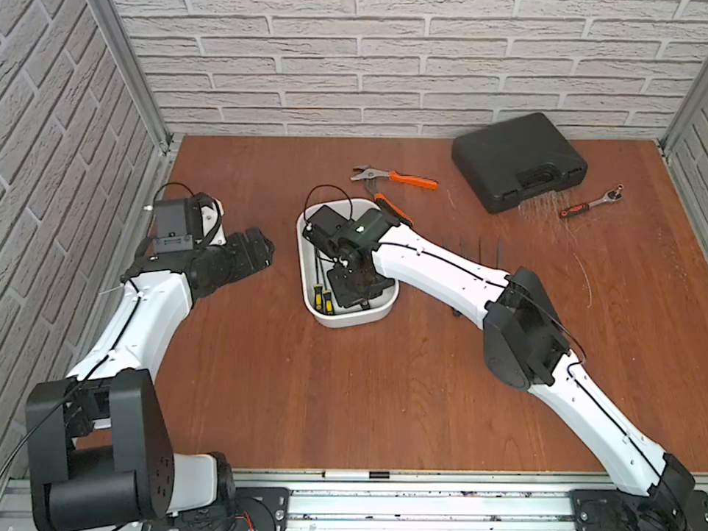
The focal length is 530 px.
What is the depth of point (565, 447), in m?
0.821
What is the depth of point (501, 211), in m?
1.103
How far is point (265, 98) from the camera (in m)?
1.185
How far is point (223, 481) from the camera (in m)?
0.675
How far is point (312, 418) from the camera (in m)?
0.847
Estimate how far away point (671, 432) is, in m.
0.835
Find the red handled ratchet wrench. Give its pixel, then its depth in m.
(613, 195), 1.115 m
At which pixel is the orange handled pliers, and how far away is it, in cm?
(369, 172), 116.1 cm
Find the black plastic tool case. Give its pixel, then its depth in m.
(536, 157), 1.148 m
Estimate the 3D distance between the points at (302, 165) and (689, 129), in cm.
87.1
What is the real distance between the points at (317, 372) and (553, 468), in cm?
39.7
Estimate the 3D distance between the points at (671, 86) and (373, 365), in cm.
86.5
